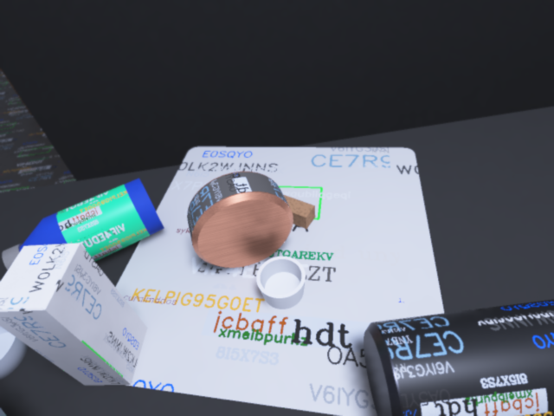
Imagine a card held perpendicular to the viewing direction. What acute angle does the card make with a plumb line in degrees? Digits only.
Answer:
45
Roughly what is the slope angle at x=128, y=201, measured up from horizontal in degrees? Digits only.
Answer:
29
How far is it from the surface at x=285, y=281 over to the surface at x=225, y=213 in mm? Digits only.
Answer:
80
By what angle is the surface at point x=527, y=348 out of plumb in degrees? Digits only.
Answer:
83
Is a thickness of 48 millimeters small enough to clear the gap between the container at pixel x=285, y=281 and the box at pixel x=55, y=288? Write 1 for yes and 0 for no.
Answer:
1
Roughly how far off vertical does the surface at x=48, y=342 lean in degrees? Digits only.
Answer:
0
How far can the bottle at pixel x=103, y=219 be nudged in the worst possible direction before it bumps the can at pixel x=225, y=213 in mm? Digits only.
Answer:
44
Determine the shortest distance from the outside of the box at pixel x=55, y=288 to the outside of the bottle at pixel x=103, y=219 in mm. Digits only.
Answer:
63
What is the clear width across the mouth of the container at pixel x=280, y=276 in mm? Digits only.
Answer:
33
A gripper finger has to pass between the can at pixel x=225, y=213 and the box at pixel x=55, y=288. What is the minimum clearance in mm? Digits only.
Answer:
61
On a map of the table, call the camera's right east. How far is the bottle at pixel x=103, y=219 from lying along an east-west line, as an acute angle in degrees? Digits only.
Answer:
31
